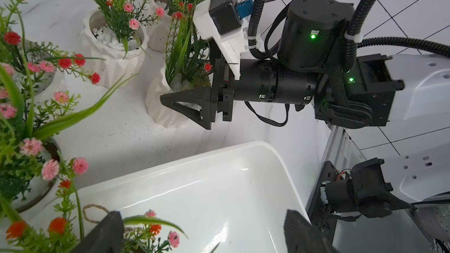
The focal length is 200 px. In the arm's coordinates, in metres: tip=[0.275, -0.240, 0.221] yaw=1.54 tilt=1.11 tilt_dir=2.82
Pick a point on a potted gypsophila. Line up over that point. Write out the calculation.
Potted gypsophila: at (40, 248)
Spot straight below the gripper: (152, 226)
Error right in the image: about -0.065 m
Error up in the image: about -0.012 m
Image right, in the arm's axes = (cos(yaw), sin(yaw)) = (cos(1.54), sin(1.54)) = (0.031, 1.000)
Image up, in the arm's axes = (-sin(yaw), cos(yaw)) = (-1.000, 0.031)
Move = error right * image right + error up * image up = -0.065 * (0.031, 1.000) + (-0.012) * (-1.000, 0.031) = (0.010, -0.065) m
New position = tip + move = (0.275, -0.240) + (0.010, -0.065) = (0.285, -0.305) m
Length of the move = sqrt(0.010^2 + (-0.065)^2) = 0.066 m
Lined up before moving (within 0.02 m)? 0.066 >= 0.02, so no
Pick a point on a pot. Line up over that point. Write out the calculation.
Pot: at (118, 65)
Spot straight below the gripper: (152, 226)
Error right in the image: about -0.050 m
Error up in the image: about 0.183 m
Image right, in the arm's axes = (cos(yaw), sin(yaw)) = (cos(1.54), sin(1.54)) = (0.031, 1.000)
Image up, in the arm's axes = (-sin(yaw), cos(yaw)) = (-1.000, 0.031)
Move = error right * image right + error up * image up = -0.050 * (0.031, 1.000) + 0.183 * (-1.000, 0.031) = (-0.185, -0.044) m
New position = tip + move = (0.275, -0.240) + (-0.185, -0.044) = (0.090, -0.284) m
Length of the move = sqrt((-0.185)^2 + (-0.044)^2) = 0.190 m
Lined up before moving (within 0.02 m)? 0.190 >= 0.02, so no
